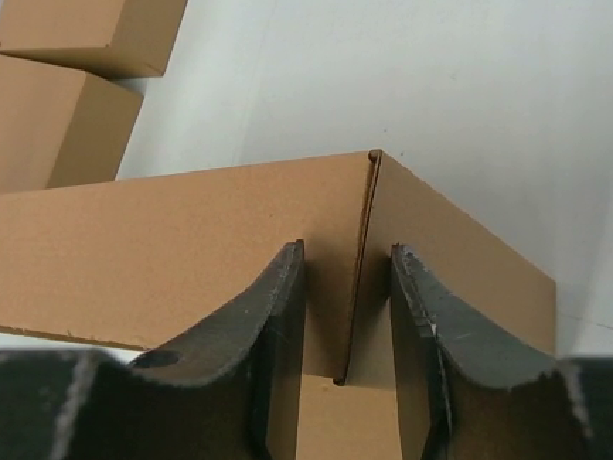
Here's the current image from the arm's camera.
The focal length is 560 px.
distance the box at pixel (149, 248) to point (348, 187): 8.1 cm
closer one (the box at pixel (149, 248), point (371, 238)): point (371, 238)
point (259, 354) vs point (348, 187) nearer: point (259, 354)
point (382, 411) depth value: 32.4 cm
depth reading for point (571, 126): 28.6 cm
